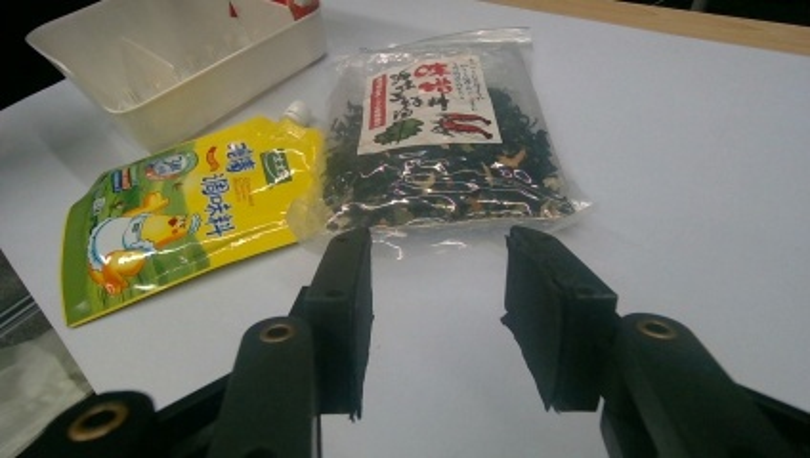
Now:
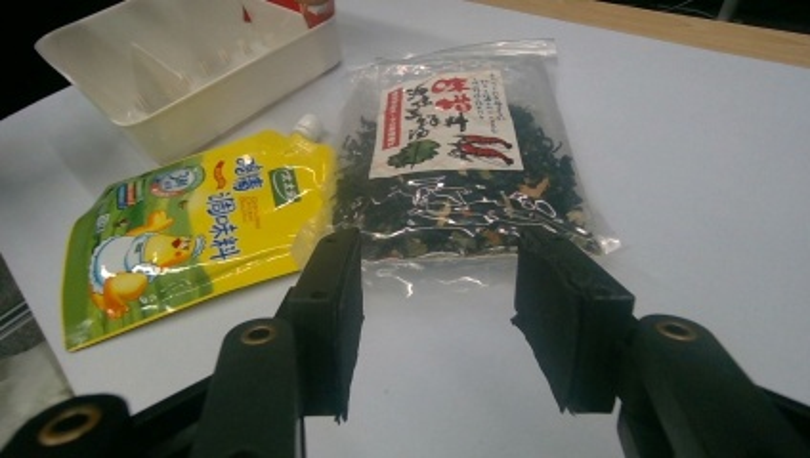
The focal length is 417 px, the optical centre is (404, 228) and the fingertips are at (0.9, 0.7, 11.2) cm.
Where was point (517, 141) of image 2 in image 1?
[496, 118]
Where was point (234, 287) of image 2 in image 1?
[230, 260]
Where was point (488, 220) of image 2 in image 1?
[470, 187]
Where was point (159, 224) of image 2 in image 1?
[155, 205]
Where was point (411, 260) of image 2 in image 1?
[399, 227]
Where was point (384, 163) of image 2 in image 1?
[371, 140]
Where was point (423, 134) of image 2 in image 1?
[407, 114]
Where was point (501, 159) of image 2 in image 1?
[481, 134]
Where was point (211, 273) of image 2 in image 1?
[207, 249]
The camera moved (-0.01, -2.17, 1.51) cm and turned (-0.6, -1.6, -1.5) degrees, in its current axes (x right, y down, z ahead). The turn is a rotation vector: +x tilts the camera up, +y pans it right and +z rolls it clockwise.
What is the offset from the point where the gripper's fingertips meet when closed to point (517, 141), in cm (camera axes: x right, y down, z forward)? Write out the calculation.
Same point in image 1: (496, 118)
Lens distortion: small
Without the rotation = (496, 118) rotated by (0.6, 1.6, 1.5) degrees = (512, 115)
Shift in y = 115 - 141 = -26 px
Pixels from centre = 115 - 228 = -113 px
Depth = (focal length * move down - pixels from centre * move ahead) / shift = (417 * (-2.17) - (-113) * 1.51) / (-26) = (-904.89 - (-170.63)) / (-26) = -734.26 / (-26) = 28.2 cm
Right of the camera = (x - centre x) * depth / focal length = (517 - 404) * 28.2 / 417 = 7.6 cm
Down from the camera = (y - centre y) * depth / focal length = (141 - 228) * 28.2 / 417 = -5.9 cm
Offset = (right, down, depth) - fingertips = (7.6, -5.9, 28.2) - (0.9, 0.7, 11.2) = (6.7, -6.6, 17.0) cm
Is that point where the fingertips would close? no
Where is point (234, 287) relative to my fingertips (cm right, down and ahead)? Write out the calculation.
Same point in image 1: (230, 260)
Lens distortion: small
Without the rotation = (230, 260) rotated by (0.6, 1.6, 1.5) degrees = (243, 251)
Shift in y = 251 - 287 = -36 px
Pixels from centre = 251 - 228 = 23 px
Depth = (focal length * move down - pixels from centre * move ahead) / shift = (417 * (-2.17) - 23 * 1.51) / (-36) = (-904.89 - 34.73) / (-36) = -939.62 / (-36) = 26.1 cm
Right of the camera = (x - centre x) * depth / focal length = (234 - 404) * 26.1 / 417 = -10.6 cm
Down from the camera = (y - centre y) * depth / focal length = (287 - 228) * 26.1 / 417 = 3.7 cm
Offset = (right, down, depth) - fingertips = (-10.6, 3.7, 26.1) - (0.9, 0.7, 11.2) = (-11.5, 3.0, 14.9) cm
Is that point where the fingertips would close? no
